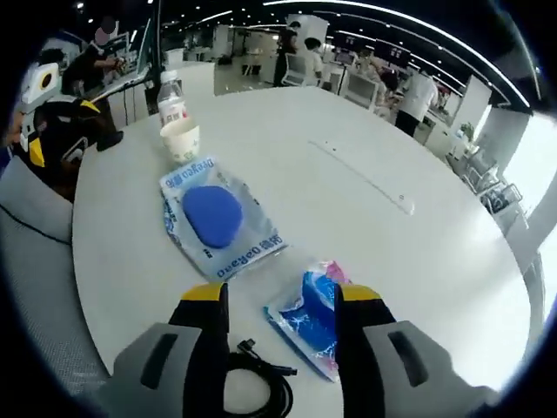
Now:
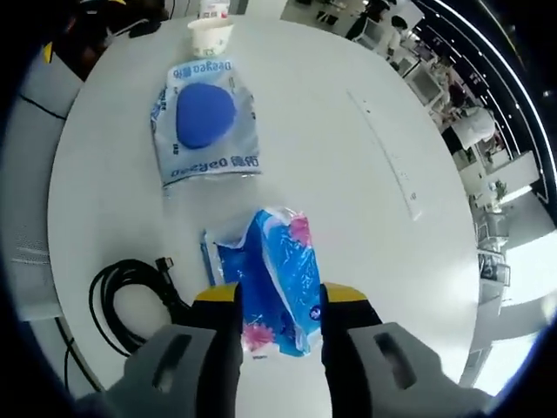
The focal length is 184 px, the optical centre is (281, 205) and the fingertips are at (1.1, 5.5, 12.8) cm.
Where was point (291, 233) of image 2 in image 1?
[329, 278]
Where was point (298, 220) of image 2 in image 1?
[330, 266]
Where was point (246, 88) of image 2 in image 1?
[236, 178]
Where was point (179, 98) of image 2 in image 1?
[184, 207]
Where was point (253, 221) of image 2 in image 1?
[303, 282]
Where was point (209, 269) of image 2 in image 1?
[283, 332]
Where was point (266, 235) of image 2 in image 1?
[316, 288]
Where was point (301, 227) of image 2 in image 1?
[334, 270]
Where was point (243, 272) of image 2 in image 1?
[312, 321]
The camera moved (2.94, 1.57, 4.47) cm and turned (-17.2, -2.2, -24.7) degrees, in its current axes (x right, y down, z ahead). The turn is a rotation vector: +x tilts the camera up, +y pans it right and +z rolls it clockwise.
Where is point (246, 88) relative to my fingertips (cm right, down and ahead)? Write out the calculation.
Match in image 1: (236, 178)
Lens distortion: too large to triangulate
Depth by eye: about 21.4 cm
Right of the camera: about -4.8 cm
Down from the camera: about -16.2 cm
From the fingertips = (right, down, depth) - fingertips = (-4.8, -16.2, 21.4) - (1.1, 5.5, 12.8) = (-5.9, -21.7, 8.6) cm
Between the fingers? no
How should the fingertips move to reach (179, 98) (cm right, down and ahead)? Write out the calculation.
Match in image 1: (184, 207)
Lens distortion: too large to triangulate
Depth by eye: about 18.4 cm
Right of the camera: about -13.3 cm
Down from the camera: about -14.0 cm
From the fingertips = (right, down, depth) - fingertips = (-13.3, -14.0, 18.4) - (1.1, 5.5, 12.8) = (-14.4, -19.5, 5.6) cm
Between the fingers? no
